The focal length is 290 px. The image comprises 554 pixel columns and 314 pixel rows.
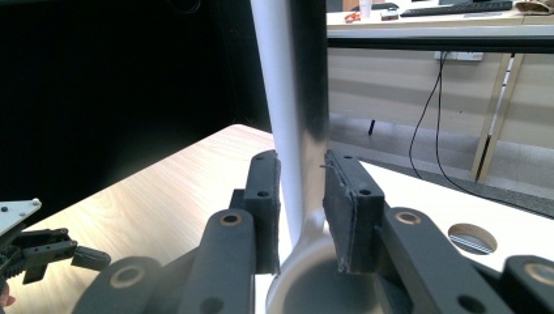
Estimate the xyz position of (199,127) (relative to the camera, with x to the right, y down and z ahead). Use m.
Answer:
(-0.476, -0.179, 1.750)

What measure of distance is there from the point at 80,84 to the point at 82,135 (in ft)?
0.747

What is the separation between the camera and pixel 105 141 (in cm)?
136.7

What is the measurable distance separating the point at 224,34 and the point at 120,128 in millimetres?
774

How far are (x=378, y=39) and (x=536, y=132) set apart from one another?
74.4 cm

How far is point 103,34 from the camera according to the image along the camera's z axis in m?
1.233

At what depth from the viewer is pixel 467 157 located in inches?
57.33

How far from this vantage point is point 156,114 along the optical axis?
4.985 feet

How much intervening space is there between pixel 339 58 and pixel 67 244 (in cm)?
142.9

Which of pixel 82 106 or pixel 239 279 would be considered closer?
pixel 239 279

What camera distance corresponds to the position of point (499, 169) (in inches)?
55.14

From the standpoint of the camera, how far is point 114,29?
1.258 meters

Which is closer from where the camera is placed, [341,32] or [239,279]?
[239,279]

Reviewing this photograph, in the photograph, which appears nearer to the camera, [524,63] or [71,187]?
[524,63]

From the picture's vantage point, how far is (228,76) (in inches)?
68.69

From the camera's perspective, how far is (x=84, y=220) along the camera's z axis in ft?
1.560

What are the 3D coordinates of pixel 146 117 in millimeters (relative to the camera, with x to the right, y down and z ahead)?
(-681, -208, 1488)
